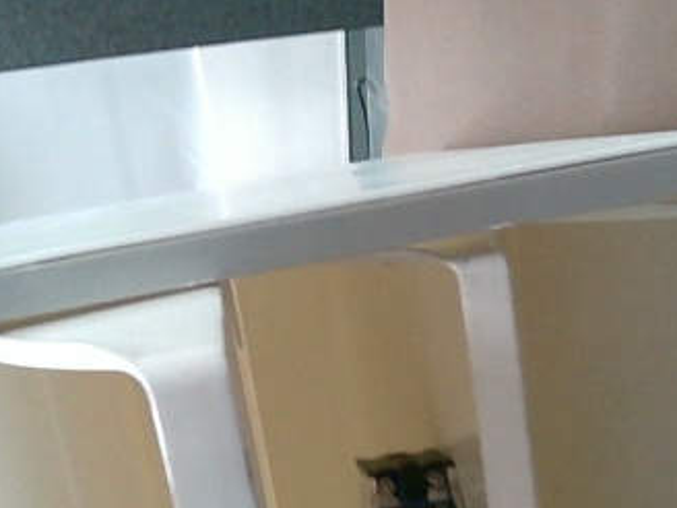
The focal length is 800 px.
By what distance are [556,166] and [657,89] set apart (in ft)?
0.380

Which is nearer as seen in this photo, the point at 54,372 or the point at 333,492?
the point at 54,372

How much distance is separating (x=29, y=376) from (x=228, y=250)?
104 millimetres

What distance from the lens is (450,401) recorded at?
24.0 cm

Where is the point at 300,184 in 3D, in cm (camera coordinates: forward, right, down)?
(27.2, -1.3, -2.3)

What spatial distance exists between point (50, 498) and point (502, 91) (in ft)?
0.946

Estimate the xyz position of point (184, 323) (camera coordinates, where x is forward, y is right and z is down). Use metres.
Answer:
(0.154, -0.030, 0.014)

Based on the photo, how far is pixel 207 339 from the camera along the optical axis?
5.64 inches

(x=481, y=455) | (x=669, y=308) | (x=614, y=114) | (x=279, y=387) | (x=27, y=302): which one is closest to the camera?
(x=27, y=302)

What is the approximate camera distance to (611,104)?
0.998ft

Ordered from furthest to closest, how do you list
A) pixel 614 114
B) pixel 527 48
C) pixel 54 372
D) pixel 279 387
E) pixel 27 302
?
pixel 527 48 → pixel 614 114 → pixel 279 387 → pixel 54 372 → pixel 27 302

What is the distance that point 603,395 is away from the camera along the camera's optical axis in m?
0.253

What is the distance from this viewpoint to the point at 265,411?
0.925ft

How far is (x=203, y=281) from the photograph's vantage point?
0.174m

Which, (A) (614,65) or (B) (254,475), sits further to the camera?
(A) (614,65)

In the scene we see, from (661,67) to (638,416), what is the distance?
0.376ft

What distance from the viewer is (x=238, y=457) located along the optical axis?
0.441 ft

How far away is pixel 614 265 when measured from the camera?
23.2 centimetres

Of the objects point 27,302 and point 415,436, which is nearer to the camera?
point 27,302

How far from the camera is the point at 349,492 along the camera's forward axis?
288mm

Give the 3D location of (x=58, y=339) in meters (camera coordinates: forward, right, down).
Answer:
(0.159, -0.057, 0.017)

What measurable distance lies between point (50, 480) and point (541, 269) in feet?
0.527

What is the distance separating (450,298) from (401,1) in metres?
0.416
